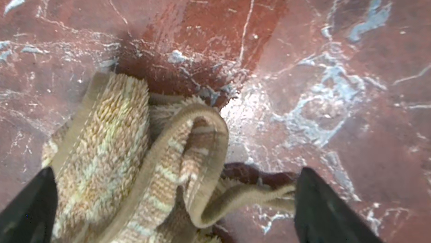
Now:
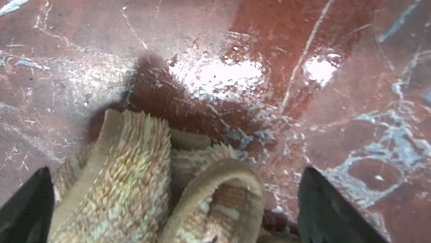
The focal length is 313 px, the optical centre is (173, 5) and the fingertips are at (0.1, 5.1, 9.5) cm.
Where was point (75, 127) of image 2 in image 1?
[71, 103]
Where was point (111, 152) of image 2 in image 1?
[98, 97]
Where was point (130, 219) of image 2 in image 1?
[115, 154]
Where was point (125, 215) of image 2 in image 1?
[112, 151]
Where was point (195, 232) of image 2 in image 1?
[172, 168]
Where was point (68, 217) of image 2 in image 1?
[64, 160]
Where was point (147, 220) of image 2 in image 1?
[130, 156]
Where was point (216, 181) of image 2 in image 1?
[185, 118]
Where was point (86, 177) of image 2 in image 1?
[78, 120]
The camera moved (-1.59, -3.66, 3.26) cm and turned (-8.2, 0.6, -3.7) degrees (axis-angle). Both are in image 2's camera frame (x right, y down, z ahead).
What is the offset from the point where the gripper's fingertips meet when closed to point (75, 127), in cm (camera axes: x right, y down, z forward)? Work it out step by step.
Same point in image 1: (71, 103)
Lens distortion: small
With the camera's turn undone = (71, 103) rotated by (8.2, -0.6, 3.7) degrees = (66, 49)
Parallax in y = 49 - 127 = -78 px
Pixels from centre = 49 - 5 = 44 px
Depth = (focal length * move down - pixels from centre * move ahead) / parallax = (313 * (-3.66) - 44 * 3.26) / (-78) = (-1145.58 - 143.44) / (-78) = -1289.02 / (-78) = 16.5 cm
Right of the camera ≈ -5.2 cm
Down from the camera ≈ 6.0 cm
Offset = (right, down, depth) - fingertips = (-5.2, 6.0, 16.5) - (0.1, 5.1, 9.5) = (-5.3, 0.9, 7.0) cm
If I closed now, would that point be between the fingertips? no
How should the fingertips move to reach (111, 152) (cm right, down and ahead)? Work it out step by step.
Same point in image 1: (98, 97)
Lens distortion: small
With the camera's turn undone = (98, 97) rotated by (8.2, -0.6, 3.7) degrees = (93, 45)
Parallax in y = 45 - 152 = -107 px
Pixels from centre = 45 - 5 = 40 px
Depth = (focal length * move down - pixels from centre * move ahead) / parallax = (313 * (-3.66) - 40 * 3.26) / (-107) = (-1145.58 - 130.4) / (-107) = -1275.98 / (-107) = 11.9 cm
Right of the camera ≈ -2.4 cm
Down from the camera ≈ 5.2 cm
Offset = (right, down, depth) - fingertips = (-2.4, 5.2, 11.9) - (0.1, 5.1, 9.5) = (-2.5, 0.1, 2.4) cm
If I closed now, would that point be between the fingertips? no
